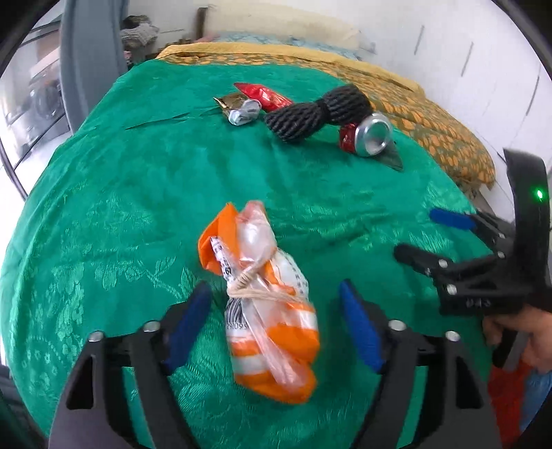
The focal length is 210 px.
The range from the camera to the green patterned cloth seen at x=138, y=180 is 16.6 centimeters.
Ranking the crushed can seen at x=369, y=135 and the spot at x=342, y=278 by depth, the farther comes out as the crushed can seen at x=369, y=135.
From the viewpoint of this photo, the spot at x=271, y=279 is 9.9 centimeters away.
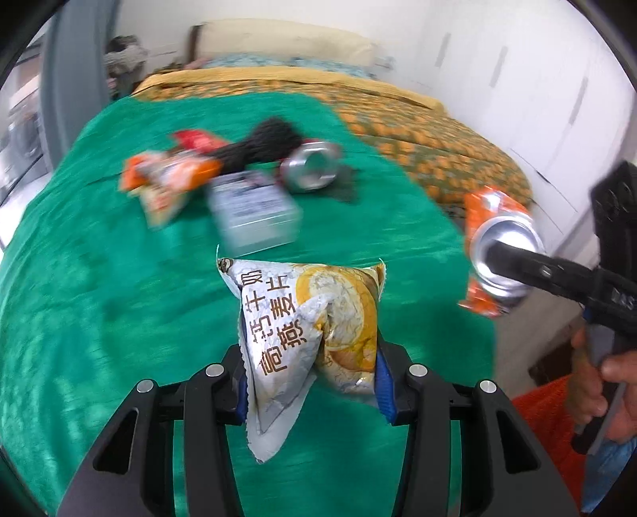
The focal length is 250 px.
The range from the camera to the orange wrapper seen at x=167, y=178 is 19.2 centimeters.
Ranking the white box seen at x=254, y=211 and the silver can seen at x=311, y=165 by depth, the farther comes out as the silver can.
From the viewpoint of this photo, the spot at x=185, y=215 is 21.5 centimeters away.
